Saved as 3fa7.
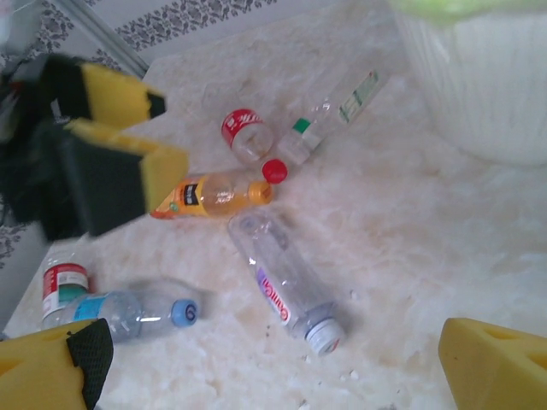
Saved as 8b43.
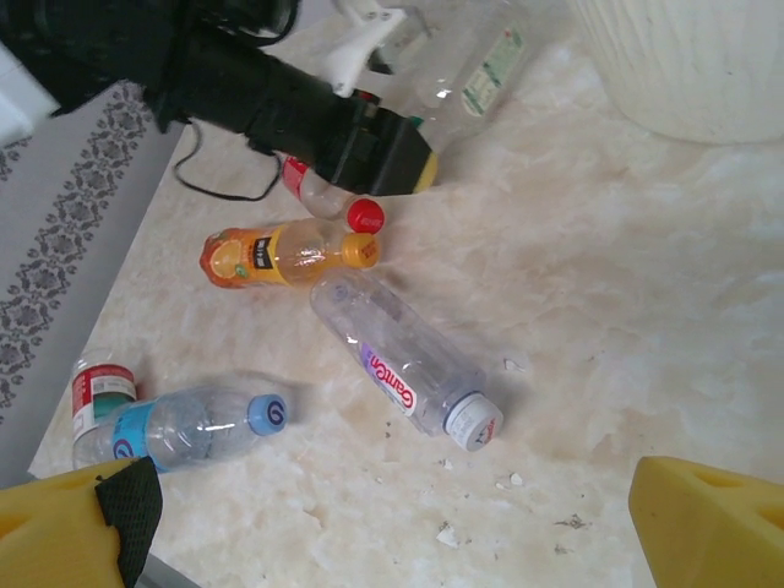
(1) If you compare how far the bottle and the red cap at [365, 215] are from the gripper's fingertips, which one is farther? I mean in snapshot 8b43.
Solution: the red cap
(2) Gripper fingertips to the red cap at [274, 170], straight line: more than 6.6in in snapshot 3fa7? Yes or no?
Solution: yes
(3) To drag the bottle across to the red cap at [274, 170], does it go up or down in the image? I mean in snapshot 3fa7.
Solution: up
